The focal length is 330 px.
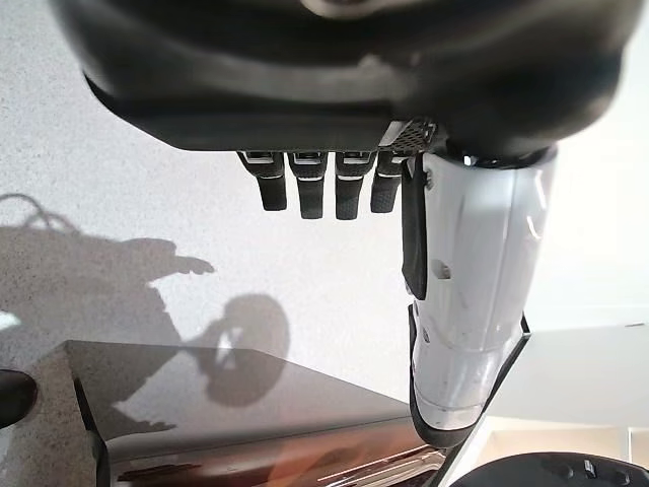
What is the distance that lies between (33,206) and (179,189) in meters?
0.177

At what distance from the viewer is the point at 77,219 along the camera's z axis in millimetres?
418

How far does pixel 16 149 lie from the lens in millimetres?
393

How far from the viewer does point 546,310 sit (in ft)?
4.382

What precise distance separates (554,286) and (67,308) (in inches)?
57.86

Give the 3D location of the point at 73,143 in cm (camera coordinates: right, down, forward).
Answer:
(-34.4, -12.7, 43.4)

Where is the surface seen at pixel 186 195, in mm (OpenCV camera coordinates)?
(-235, -70, 523)

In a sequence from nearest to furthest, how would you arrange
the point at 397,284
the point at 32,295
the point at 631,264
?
the point at 32,295, the point at 397,284, the point at 631,264

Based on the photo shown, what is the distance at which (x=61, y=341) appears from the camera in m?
0.383

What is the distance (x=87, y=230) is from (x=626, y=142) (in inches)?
55.64

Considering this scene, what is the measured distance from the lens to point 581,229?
1151 mm

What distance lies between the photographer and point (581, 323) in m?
1.318

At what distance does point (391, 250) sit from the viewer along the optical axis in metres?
0.853

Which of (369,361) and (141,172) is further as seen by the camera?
(369,361)

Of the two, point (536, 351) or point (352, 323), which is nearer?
point (352, 323)

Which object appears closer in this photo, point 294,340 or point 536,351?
point 294,340

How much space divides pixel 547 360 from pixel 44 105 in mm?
1525

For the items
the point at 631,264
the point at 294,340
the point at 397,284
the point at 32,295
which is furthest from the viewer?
the point at 631,264

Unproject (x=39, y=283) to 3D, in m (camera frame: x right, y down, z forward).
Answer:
(-0.341, 0.051, 0.379)

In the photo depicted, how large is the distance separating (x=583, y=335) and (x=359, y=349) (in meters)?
1.096

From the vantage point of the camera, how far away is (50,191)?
40.5 centimetres

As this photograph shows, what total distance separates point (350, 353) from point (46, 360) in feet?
1.625

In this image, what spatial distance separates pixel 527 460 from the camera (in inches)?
15.76
